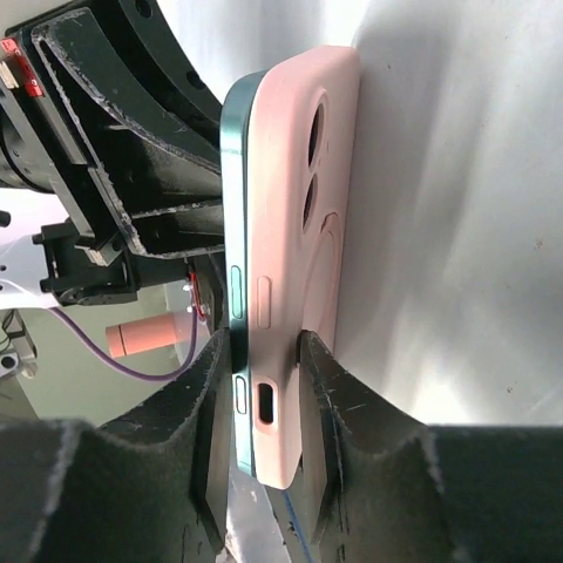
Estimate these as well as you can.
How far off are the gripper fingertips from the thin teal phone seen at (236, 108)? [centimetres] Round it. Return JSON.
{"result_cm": 7}

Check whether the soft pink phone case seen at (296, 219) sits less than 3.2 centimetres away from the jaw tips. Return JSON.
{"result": false}

